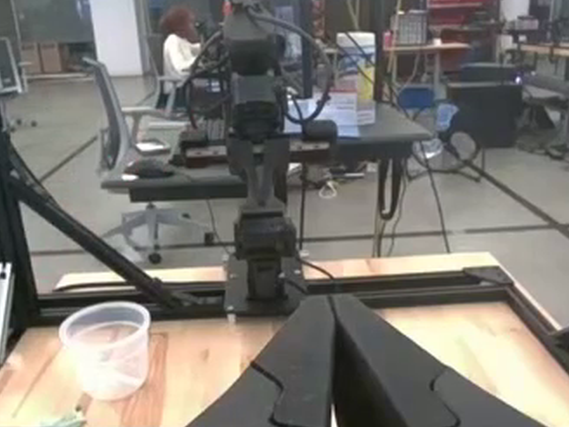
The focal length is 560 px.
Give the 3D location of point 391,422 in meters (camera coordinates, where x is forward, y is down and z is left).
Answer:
(0.067, 0.025, -0.013)

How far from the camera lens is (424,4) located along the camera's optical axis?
4412 millimetres

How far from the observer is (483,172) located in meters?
4.049

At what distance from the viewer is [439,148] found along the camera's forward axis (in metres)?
3.957

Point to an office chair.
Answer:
(127,139)

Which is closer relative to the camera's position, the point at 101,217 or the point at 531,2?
the point at 101,217

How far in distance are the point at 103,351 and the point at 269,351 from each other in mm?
611

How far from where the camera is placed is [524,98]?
4.355 metres

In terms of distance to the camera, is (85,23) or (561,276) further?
(85,23)

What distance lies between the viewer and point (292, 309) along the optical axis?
2.722ft

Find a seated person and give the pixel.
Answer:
[184, 40]

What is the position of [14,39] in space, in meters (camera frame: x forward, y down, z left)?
(4.196, -1.316, 2.038)

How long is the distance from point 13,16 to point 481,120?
3.569 m

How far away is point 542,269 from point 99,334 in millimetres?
2526

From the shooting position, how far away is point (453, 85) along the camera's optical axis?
4.130 m

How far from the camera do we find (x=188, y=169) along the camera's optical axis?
4.279 ft

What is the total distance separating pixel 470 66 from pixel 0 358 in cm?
415.1

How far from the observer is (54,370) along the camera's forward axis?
0.717 meters

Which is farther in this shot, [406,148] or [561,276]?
[561,276]
